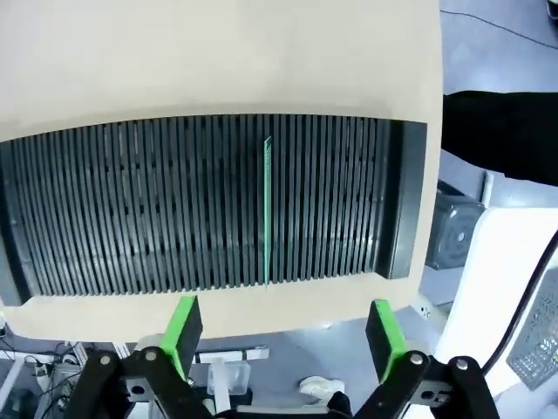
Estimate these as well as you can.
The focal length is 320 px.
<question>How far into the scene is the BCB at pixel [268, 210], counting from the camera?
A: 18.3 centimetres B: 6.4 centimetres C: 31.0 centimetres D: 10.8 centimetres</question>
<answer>C</answer>
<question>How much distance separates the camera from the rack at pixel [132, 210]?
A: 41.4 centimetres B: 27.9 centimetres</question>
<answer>B</answer>
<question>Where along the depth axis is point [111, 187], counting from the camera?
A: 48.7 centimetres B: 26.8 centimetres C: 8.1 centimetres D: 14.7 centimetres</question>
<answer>B</answer>
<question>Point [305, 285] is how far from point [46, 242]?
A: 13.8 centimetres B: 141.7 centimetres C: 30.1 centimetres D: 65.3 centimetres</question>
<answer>C</answer>
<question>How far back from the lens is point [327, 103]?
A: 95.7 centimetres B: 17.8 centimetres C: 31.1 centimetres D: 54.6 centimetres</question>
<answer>C</answer>
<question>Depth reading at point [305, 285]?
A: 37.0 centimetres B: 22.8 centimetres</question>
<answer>A</answer>
